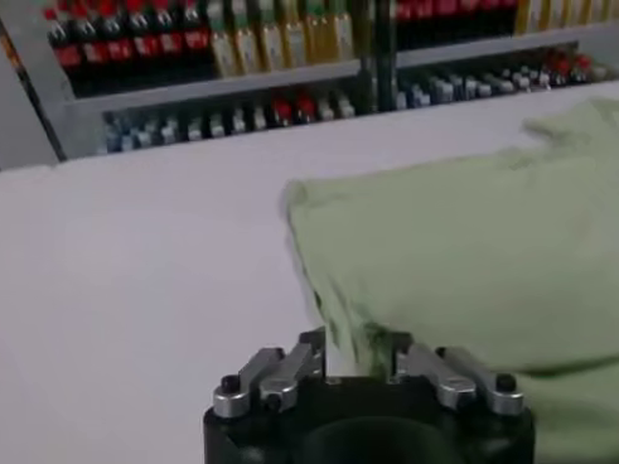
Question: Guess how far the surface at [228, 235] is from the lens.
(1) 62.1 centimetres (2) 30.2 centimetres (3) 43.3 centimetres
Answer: 3

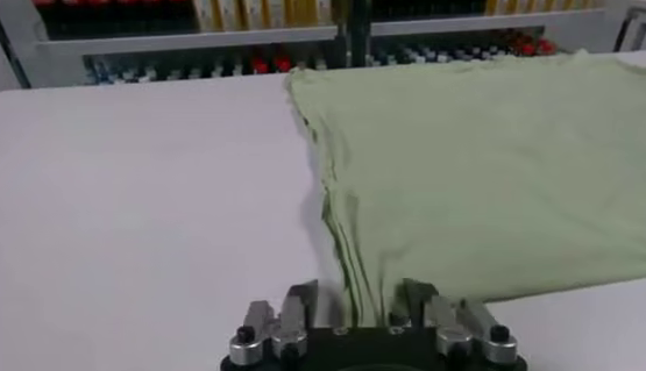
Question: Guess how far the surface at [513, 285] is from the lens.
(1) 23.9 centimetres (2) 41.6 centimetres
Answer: 1

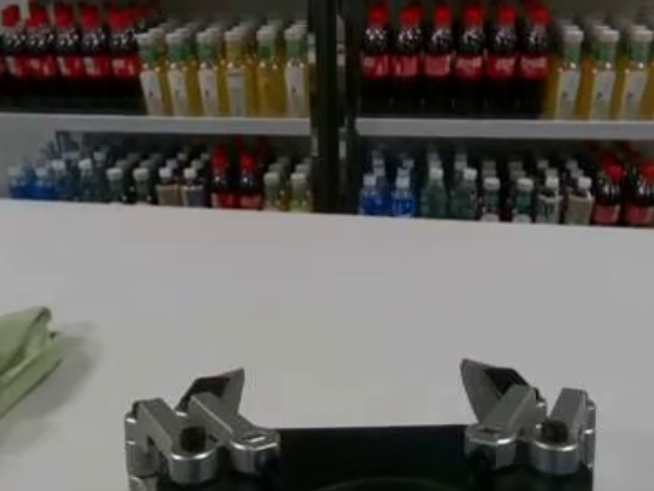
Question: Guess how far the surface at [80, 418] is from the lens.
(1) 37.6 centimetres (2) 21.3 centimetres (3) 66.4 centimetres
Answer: 1

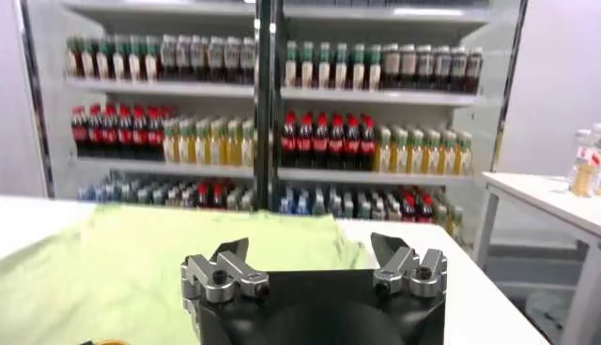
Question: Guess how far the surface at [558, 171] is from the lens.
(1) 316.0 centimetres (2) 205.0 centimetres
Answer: 2

